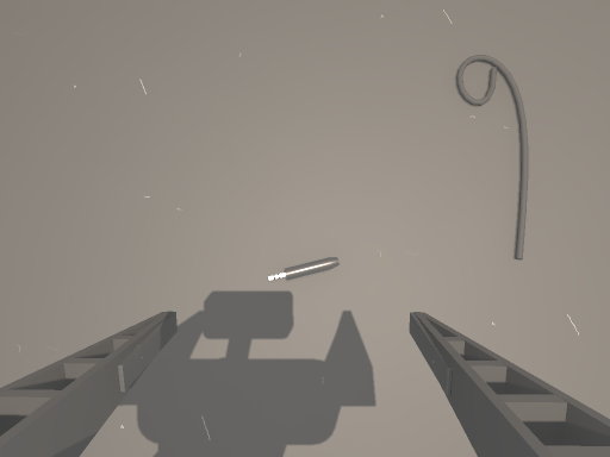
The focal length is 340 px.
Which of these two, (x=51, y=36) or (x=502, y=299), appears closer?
(x=502, y=299)

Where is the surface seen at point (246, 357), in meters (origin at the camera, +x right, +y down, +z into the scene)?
(-0.044, 0.096, 0.252)

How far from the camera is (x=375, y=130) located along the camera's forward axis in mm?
288

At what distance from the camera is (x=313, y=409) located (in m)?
0.244

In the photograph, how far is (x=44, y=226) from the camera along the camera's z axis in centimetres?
27.2

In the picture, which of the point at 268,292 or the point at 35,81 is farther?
the point at 35,81

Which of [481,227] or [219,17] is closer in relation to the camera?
[481,227]

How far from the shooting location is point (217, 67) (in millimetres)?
301

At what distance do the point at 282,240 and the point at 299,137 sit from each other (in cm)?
9.0

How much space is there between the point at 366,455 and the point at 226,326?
134 millimetres

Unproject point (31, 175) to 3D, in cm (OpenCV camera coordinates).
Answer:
(-22.7, -4.4, 28.1)

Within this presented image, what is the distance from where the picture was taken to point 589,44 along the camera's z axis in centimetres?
30.4

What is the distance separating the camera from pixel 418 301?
10.21 inches

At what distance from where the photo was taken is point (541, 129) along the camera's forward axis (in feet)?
0.944

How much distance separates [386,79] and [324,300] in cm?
19.9

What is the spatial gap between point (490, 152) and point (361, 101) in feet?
0.381

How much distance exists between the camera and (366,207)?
0.900 ft
